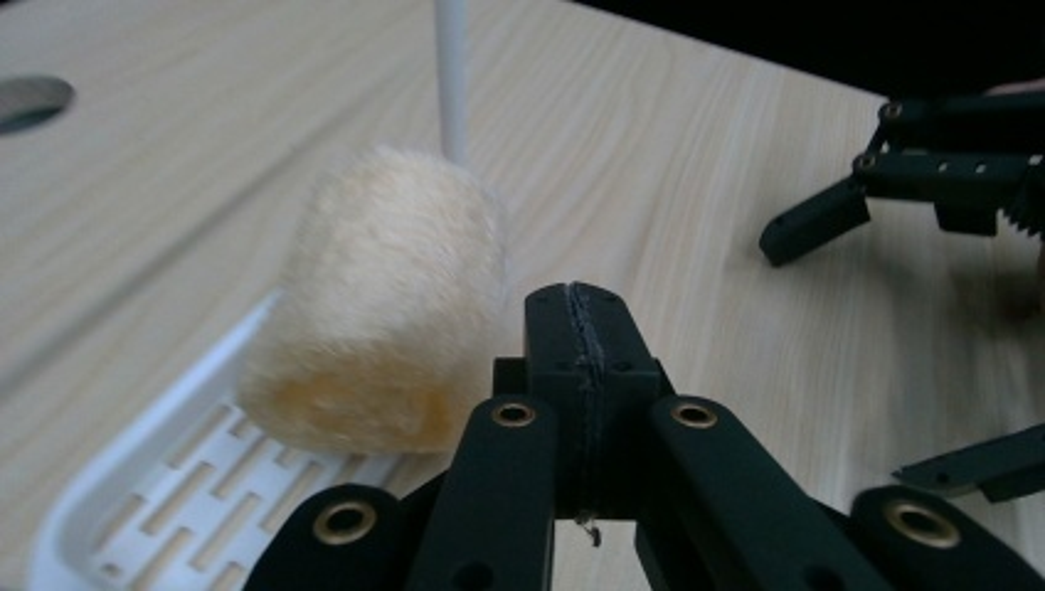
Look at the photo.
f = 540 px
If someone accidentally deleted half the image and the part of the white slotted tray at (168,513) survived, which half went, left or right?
right
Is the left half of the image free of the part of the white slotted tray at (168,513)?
no
